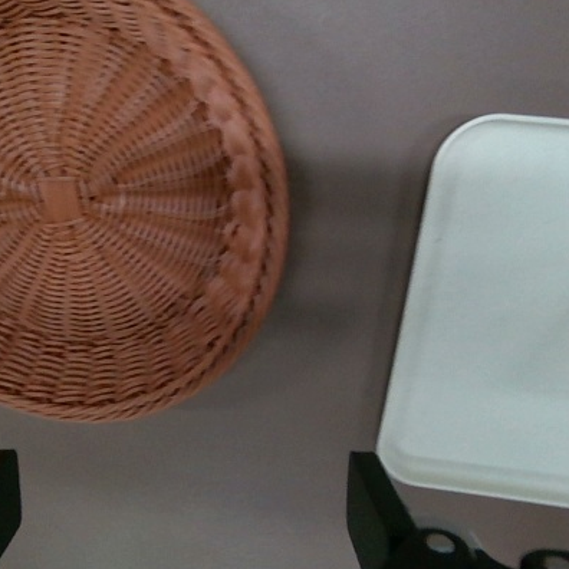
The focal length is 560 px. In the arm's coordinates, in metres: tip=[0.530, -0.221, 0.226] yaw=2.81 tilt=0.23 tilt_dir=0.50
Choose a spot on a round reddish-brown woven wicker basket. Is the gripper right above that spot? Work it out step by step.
Round reddish-brown woven wicker basket: at (55, 178)
Going straight down, the gripper lands at: (252, 274)
Offset right in the image ≈ -0.135 m
Offset up in the image ≈ 0.047 m
Image right, in the arm's axes = (cos(yaw), sin(yaw)) = (cos(2.81), sin(2.81)) = (-0.946, 0.326)
Image up, in the arm's axes = (-sin(yaw), cos(yaw)) = (-0.326, -0.946)
Move = offset right × image right + offset up × image up = -0.135 × (-0.946, 0.326) + 0.047 × (-0.326, -0.946) = (0.112, -0.088) m
New position = tip + move = (0.530, -0.221) + (0.112, -0.088) = (0.642, -0.309) m
Distance to move = √(0.112² + (-0.088)²) = 0.142 m
Lined up (within 0.02 m)? 0.142 ≥ 0.02, so no
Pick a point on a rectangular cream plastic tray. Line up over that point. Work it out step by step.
Rectangular cream plastic tray: at (552, 214)
Going straight down, the gripper lands at: (252, 274)
Offset right in the image ≈ 0.177 m
Offset up in the image ≈ 0.027 m
Image right, in the arm's axes = (cos(yaw), sin(yaw)) = (cos(2.81), sin(2.81)) = (-0.946, 0.326)
Image up, in the arm's axes = (-sin(yaw), cos(yaw)) = (-0.326, -0.946)
Move = offset right × image right + offset up × image up = 0.177 × (-0.946, 0.326) + 0.027 × (-0.326, -0.946) = (-0.176, 0.032) m
New position = tip + move = (0.530, -0.221) + (-0.176, 0.032) = (0.354, -0.189) m
Distance to move = √((-0.176)² + 0.032²) = 0.179 m
Lined up already (within 0.02 m)? 0.179 ≥ 0.02, so no
